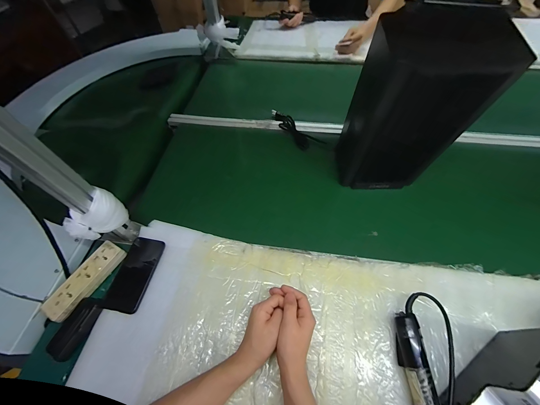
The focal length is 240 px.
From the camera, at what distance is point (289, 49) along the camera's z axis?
1075 mm

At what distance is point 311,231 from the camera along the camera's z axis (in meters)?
0.833

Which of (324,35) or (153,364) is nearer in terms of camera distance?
(153,364)

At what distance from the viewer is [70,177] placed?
1.379 feet

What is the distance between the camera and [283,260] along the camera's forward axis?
0.529 metres

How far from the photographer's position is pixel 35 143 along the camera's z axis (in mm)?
367

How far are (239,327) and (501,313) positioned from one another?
1.670 feet

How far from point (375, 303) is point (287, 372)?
0.734 ft

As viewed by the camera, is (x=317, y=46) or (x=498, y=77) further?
(x=317, y=46)

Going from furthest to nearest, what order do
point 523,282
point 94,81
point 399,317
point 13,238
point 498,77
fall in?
point 94,81
point 13,238
point 523,282
point 399,317
point 498,77

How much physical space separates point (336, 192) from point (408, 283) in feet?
1.232

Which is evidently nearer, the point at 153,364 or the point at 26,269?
the point at 153,364

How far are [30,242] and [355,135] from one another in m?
0.963

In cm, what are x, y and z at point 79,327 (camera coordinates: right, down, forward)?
(-37.2, 24.4, 46.2)

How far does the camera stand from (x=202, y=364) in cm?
43.4

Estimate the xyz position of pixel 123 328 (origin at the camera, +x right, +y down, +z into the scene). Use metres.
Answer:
(-0.290, 0.251, 0.470)

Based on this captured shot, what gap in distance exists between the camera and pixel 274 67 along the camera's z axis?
1032mm

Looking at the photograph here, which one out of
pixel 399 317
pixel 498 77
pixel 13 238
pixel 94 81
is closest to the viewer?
pixel 498 77

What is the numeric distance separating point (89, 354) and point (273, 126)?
727mm

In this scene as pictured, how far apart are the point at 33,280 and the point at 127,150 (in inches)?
19.08

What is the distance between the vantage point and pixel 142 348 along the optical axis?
1.487 feet

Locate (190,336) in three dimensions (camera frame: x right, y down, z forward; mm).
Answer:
(-154, 261, 461)

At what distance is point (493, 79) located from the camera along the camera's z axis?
0.341 meters
